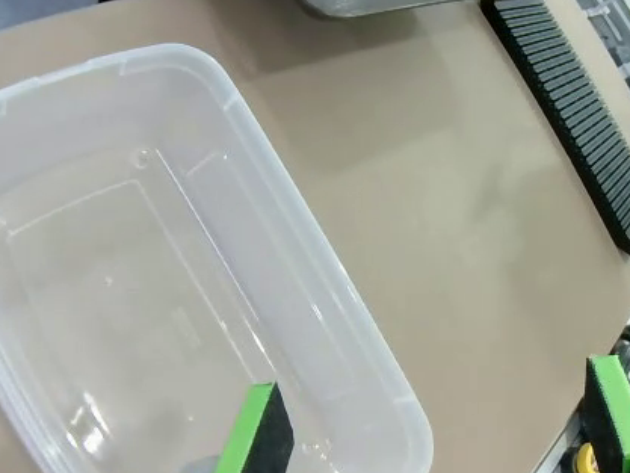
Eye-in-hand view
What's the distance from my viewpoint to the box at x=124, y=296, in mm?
around 374 mm
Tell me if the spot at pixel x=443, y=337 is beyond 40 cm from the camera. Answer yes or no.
yes
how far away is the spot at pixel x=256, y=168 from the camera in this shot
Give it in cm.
around 35.8 cm
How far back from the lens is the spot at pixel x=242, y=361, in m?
around 0.404 m
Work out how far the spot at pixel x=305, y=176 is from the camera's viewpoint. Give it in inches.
around 19.3 in
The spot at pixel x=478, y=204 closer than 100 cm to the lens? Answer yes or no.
yes
